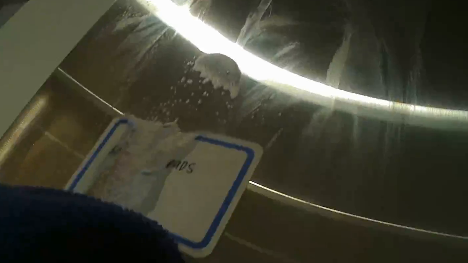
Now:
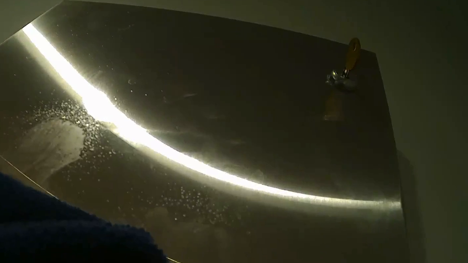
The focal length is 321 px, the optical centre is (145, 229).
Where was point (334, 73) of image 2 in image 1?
out of view
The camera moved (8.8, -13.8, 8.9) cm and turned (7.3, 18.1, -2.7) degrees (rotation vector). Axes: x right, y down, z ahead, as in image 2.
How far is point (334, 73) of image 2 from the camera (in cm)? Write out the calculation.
In image 1: out of view, so can't triangulate
Estimated depth ≈ 20.9 cm
